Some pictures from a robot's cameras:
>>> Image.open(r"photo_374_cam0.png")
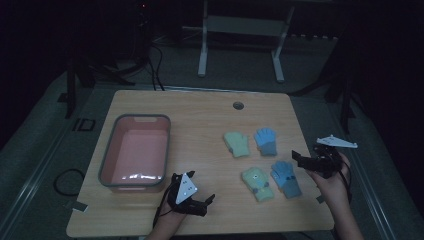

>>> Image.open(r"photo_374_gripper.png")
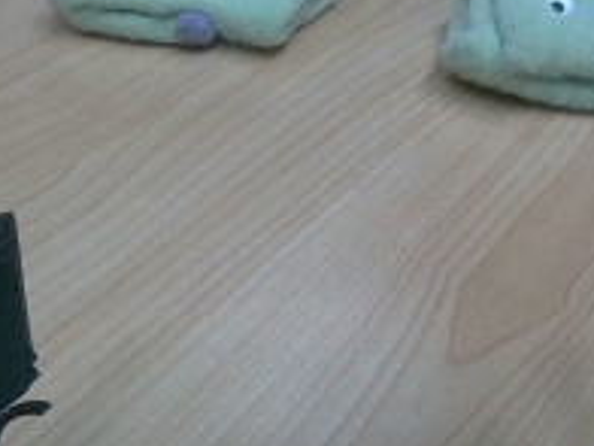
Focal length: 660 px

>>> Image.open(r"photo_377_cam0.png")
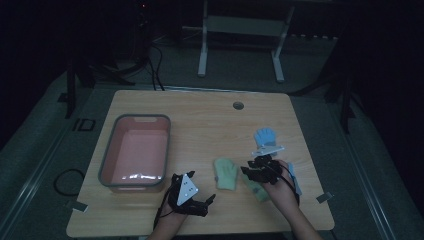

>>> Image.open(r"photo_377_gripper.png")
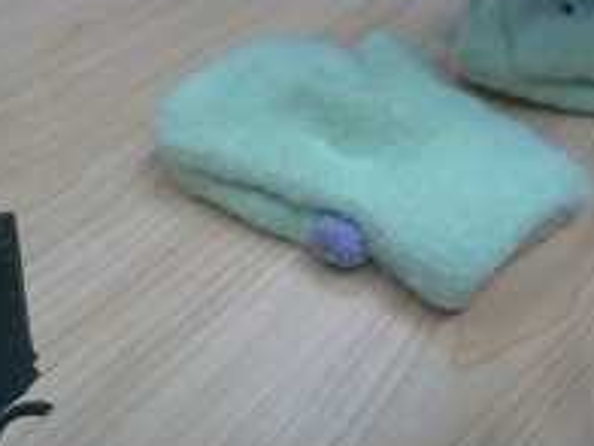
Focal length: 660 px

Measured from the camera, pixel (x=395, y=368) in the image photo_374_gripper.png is 14.8 centimetres away.
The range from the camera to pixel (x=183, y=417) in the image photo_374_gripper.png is 14.0 centimetres.
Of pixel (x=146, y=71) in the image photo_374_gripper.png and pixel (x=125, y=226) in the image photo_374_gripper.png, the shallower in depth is pixel (x=125, y=226) in the image photo_374_gripper.png.
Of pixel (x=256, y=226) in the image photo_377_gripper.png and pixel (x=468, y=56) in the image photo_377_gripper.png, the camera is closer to pixel (x=256, y=226) in the image photo_377_gripper.png.
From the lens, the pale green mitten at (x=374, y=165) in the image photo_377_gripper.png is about 17.6 centimetres away.
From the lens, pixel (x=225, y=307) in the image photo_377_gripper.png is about 16.4 centimetres away.
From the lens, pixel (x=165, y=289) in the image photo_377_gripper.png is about 17.0 centimetres away.
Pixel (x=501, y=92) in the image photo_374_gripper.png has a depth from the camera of 23.0 centimetres.
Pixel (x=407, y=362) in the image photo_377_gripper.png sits 14.9 centimetres from the camera.
